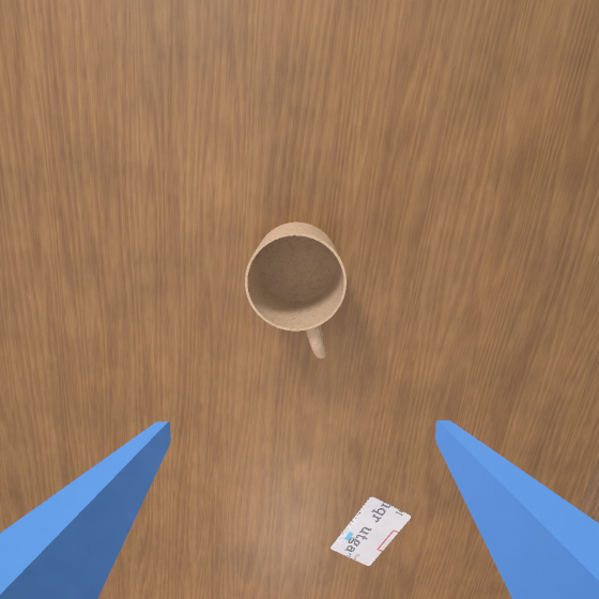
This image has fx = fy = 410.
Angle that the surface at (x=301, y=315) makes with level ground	89°
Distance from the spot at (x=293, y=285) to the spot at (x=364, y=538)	0.31 meters
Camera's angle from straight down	18°
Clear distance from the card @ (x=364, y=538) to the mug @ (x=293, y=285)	0.20 meters
